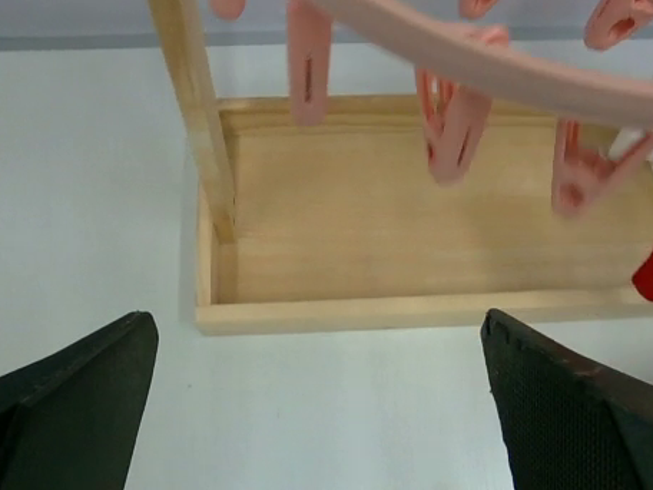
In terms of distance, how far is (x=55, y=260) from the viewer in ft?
1.808

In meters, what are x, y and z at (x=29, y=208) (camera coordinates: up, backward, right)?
(0.038, -0.572, -0.311)

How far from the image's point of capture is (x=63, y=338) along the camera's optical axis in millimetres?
520

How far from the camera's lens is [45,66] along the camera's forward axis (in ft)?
2.118

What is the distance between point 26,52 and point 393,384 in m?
0.568

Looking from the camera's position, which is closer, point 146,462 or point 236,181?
point 146,462

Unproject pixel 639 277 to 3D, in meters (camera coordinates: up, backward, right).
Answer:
(-0.024, -0.410, 0.227)

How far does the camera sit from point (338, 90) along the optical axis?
0.651m

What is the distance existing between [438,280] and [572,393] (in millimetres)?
467

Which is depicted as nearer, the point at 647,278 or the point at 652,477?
the point at 652,477

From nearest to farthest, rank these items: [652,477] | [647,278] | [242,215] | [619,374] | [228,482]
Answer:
[652,477] → [619,374] → [647,278] → [228,482] → [242,215]

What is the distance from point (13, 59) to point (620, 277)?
718mm

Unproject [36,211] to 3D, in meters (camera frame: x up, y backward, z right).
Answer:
(0.035, -0.571, -0.302)

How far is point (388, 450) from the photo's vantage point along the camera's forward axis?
0.495 m

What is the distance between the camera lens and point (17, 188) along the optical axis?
1.906 feet

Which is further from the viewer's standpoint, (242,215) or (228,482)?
(242,215)

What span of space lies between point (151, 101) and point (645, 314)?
56.5 cm

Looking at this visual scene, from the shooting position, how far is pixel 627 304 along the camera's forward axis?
0.510m

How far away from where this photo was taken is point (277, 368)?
0.519 metres

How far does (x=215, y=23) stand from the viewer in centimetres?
67.2

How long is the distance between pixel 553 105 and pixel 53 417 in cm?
14.9

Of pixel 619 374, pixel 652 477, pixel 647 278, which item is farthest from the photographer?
pixel 647 278

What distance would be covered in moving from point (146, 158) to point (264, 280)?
19.3 cm
